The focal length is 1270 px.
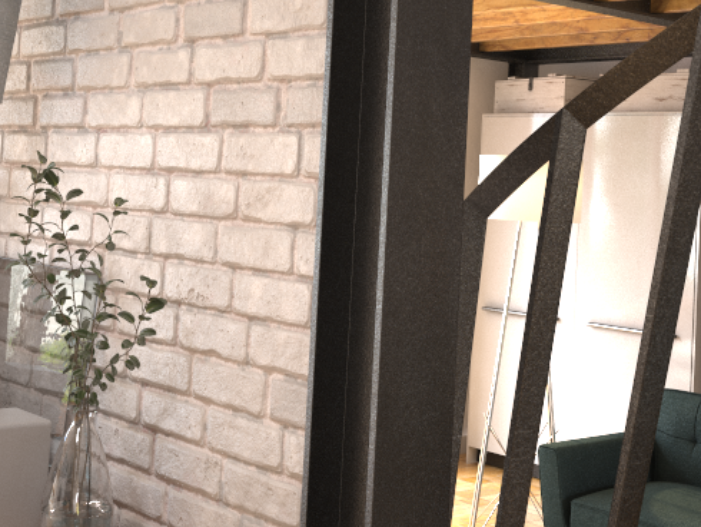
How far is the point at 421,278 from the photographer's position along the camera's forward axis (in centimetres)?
160

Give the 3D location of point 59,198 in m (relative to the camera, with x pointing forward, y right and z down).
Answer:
(2.08, -0.48, -0.11)

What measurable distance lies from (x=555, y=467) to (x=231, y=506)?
3.20m

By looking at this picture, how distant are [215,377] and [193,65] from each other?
0.50 m

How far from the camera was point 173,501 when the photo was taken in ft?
6.85

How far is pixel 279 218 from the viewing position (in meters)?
1.88

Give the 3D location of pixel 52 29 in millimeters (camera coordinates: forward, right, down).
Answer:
(2444, -583, -455)

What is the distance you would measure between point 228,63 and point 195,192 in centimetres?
22

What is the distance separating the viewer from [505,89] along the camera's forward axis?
729 cm

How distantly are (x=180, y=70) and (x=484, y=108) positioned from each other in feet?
18.6

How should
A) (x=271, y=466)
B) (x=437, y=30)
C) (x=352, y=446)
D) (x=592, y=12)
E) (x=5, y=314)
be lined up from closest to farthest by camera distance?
1. (x=437, y=30)
2. (x=352, y=446)
3. (x=271, y=466)
4. (x=5, y=314)
5. (x=592, y=12)

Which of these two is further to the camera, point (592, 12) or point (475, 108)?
point (475, 108)

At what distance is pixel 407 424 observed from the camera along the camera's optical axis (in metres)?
1.60

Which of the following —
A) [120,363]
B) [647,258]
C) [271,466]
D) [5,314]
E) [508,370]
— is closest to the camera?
[271,466]

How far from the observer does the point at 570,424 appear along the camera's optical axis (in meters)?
6.83

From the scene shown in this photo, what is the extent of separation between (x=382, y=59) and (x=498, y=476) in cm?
574

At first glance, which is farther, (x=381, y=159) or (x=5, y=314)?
(x=5, y=314)

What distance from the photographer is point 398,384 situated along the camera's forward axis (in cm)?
158

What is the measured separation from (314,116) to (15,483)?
0.76 meters

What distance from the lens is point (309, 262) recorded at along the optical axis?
71.7 inches

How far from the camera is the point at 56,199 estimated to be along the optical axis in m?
2.09

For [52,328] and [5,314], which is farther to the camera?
[5,314]

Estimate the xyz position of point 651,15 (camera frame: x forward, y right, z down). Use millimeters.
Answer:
(5421, 1311, -1076)
